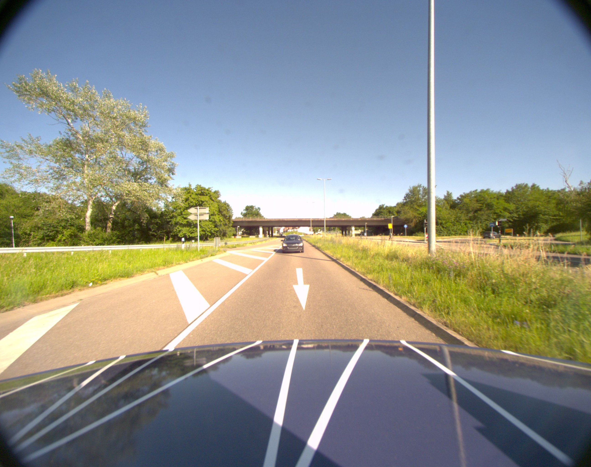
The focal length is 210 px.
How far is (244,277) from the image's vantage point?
8.06 m

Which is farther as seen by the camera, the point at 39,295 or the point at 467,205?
the point at 467,205

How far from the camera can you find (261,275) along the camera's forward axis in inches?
332

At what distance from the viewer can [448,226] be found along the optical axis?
195ft

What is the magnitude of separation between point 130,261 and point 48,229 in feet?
103

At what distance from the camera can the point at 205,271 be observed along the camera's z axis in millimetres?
9650

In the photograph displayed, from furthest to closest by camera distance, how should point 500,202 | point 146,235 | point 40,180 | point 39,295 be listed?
point 500,202 → point 146,235 → point 40,180 → point 39,295

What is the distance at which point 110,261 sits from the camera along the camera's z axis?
9934 mm

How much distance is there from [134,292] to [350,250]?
11.0m

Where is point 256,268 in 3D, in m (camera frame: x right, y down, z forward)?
(-1.95, 1.58, 9.98)

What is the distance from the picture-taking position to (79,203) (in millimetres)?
23433

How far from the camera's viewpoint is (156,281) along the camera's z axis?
8.00 meters

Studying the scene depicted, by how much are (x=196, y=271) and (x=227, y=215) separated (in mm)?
33131

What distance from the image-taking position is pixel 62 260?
9566 millimetres

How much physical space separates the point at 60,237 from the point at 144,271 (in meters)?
35.0

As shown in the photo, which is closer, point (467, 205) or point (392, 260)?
point (392, 260)

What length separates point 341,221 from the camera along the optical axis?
75.7 meters

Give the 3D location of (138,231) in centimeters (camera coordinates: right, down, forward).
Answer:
(-2869, -84, 3768)

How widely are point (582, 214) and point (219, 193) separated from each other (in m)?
49.2

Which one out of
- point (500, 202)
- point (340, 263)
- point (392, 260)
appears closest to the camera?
point (392, 260)

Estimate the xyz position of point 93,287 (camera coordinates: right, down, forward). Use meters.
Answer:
(-6.02, 1.52, 6.13)

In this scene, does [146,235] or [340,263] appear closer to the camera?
[340,263]

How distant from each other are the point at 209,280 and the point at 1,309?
456 centimetres
